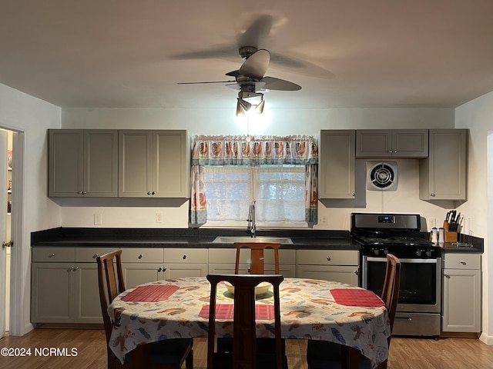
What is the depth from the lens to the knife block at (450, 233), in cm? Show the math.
Edges: (445, 220), (448, 243)
Physical size parallel to the image plane ≈ 24.2 cm
Size in pixels = sqrt((448 - 445)^2 + (243 - 220)^2) = 23 px
Focal length ≈ 430 px
Depth = focal length * physical size / size in pixels = 430 * 24.2 / 23 = 452.4 cm
